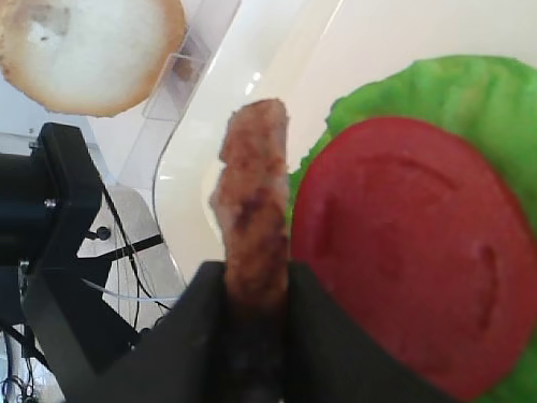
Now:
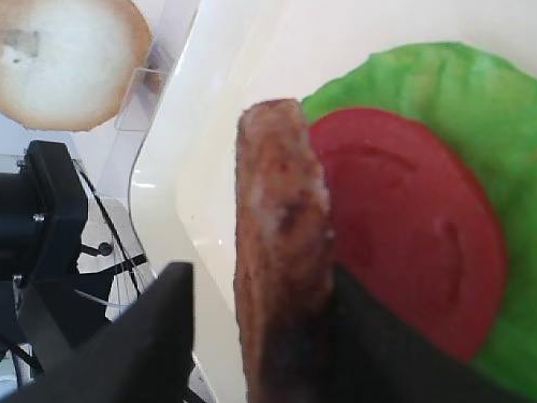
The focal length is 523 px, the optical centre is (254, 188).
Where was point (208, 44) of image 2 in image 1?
[252, 33]
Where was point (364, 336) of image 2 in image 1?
on the gripper
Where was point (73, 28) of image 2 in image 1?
[106, 7]
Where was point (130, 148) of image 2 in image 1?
[157, 138]
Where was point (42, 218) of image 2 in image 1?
[54, 204]
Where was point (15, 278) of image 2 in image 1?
[22, 264]
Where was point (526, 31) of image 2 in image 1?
out of view
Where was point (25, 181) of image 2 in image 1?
[37, 164]
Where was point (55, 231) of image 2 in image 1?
[66, 218]
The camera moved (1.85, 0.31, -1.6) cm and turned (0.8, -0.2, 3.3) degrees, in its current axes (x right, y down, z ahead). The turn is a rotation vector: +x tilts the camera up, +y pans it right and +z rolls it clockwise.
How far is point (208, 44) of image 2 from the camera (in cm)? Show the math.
Match in image 1: (252, 33)
Lens distortion: small
With the camera's turn undone = (252, 33) rotated by (-0.8, 0.2, -3.3) degrees = (245, 41)
Parallax in x = 245 - 208 = 37 px
Pixels from centre = 245 - 254 = -9 px
Depth = (focal length * move right - pixels from centre * move ahead) / parallax = (523 * 1.85 - (-9) * (-1.6)) / 37 = (967.55 - 14.4) / 37 = 953.15 / 37 = 25.8 cm
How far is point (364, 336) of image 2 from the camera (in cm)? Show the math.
Match in image 1: it moves with the camera, so can't triangulate
Depth by eye: about 8.5 cm
